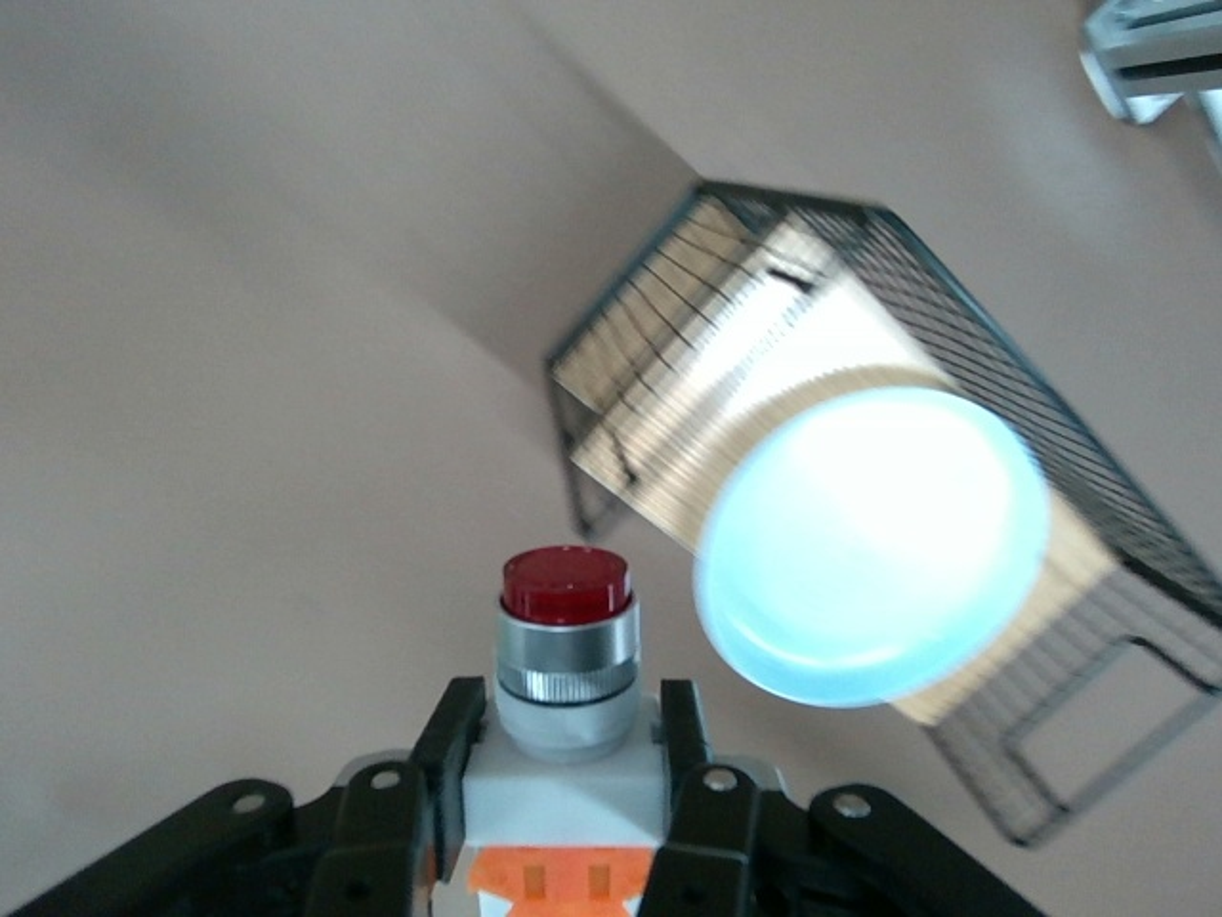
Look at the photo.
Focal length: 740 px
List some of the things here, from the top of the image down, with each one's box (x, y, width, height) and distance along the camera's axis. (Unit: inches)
black wire basket: [546, 183, 676, 661]; 14.0 in
light blue plate: [693, 388, 357, 319]; 15.6 in

